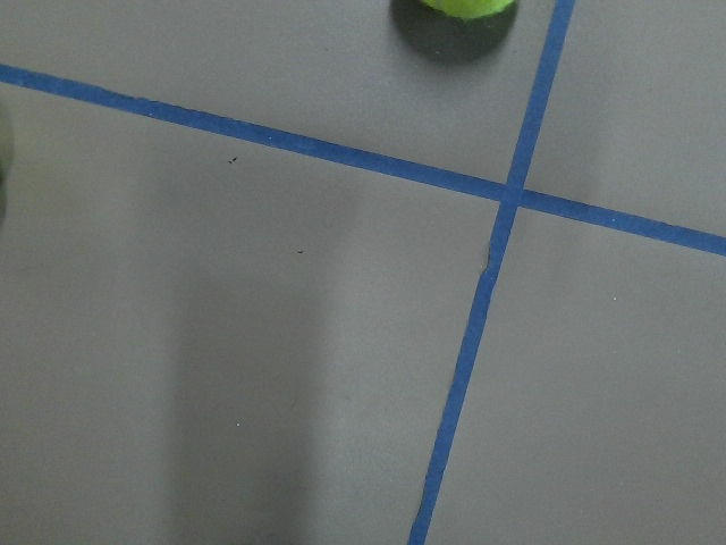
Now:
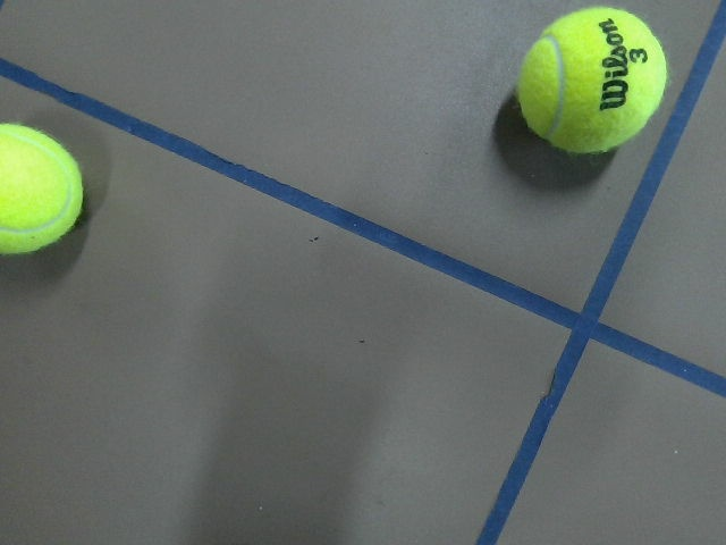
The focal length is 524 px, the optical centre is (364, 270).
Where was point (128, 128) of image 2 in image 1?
[20, 81]
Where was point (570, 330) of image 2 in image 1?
[498, 202]
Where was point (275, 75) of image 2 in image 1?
out of view
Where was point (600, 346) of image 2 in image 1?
[529, 212]
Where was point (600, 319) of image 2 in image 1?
[525, 186]
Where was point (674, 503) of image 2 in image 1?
[619, 346]
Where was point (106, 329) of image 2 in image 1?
[50, 288]
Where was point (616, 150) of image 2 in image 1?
[516, 9]
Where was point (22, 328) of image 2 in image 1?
out of view
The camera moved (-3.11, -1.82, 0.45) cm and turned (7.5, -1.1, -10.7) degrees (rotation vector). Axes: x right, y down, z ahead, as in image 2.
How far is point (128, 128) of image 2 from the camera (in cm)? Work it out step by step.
Same point in image 1: (20, 81)
Lens distortion: small
Corrected for the turn = (20, 81) rotated by (-7.5, 1.1, 10.7) degrees = (81, 101)
Disparity in x = 81 - 128 = -47 px
Pixels from centre = 81 - 364 = -283 px
Depth = (focal length * move right - pixels from centre * move ahead) / disparity = (524 * (-3.11) - (-283) * 0.45) / (-47) = (-1629.64 - (-127.35)) / (-47) = -1502.29 / (-47) = 32.0 cm
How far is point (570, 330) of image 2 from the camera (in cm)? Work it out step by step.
Same point in image 1: (498, 202)
Lens distortion: small
Corrected for the turn = (498, 202) rotated by (-7.5, 1.1, 10.7) degrees = (512, 297)
Disparity in x = 512 - 570 = -58 px
Pixels from centre = 512 - 364 = 148 px
Depth = (focal length * move right - pixels from centre * move ahead) / disparity = (524 * (-3.11) - 148 * 0.45) / (-58) = (-1629.64 - 66.6) / (-58) = -1696.24 / (-58) = 29.2 cm
